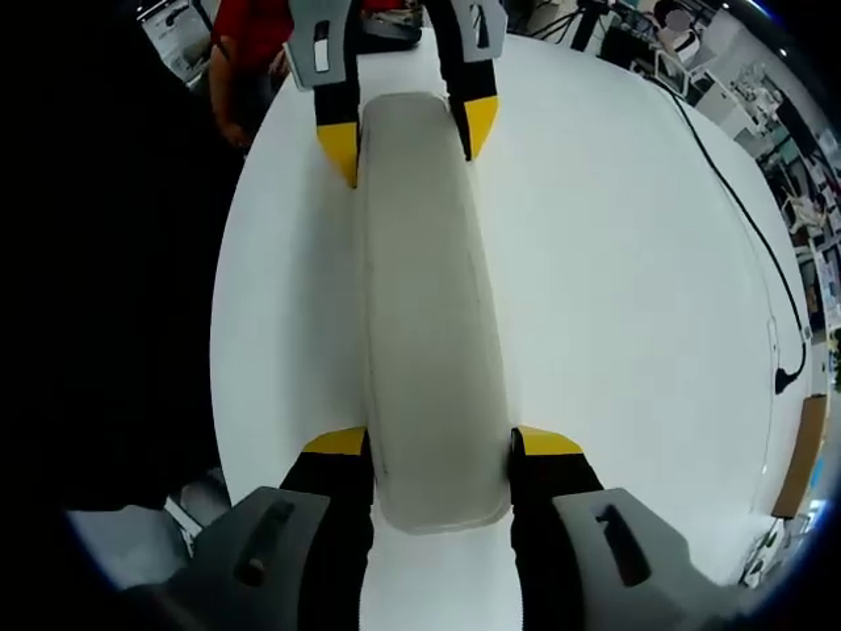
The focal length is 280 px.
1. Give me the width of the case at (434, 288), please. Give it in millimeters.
51
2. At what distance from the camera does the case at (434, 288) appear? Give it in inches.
4.2
